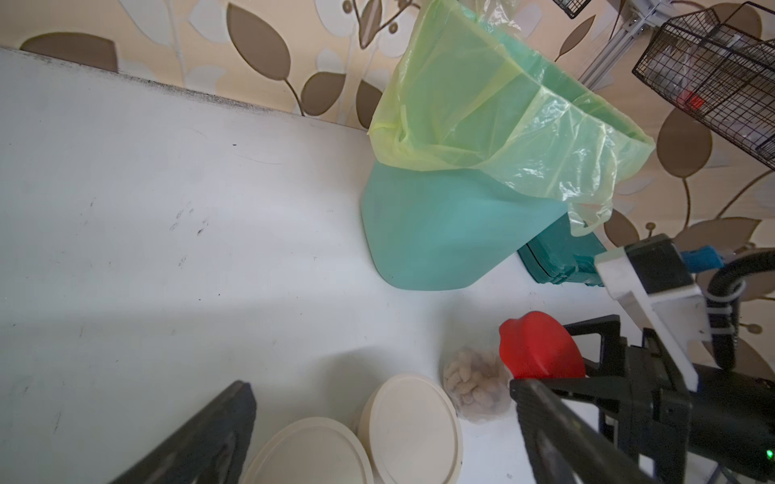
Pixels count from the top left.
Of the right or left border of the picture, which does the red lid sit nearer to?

Right.

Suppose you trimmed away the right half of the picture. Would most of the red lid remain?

No.

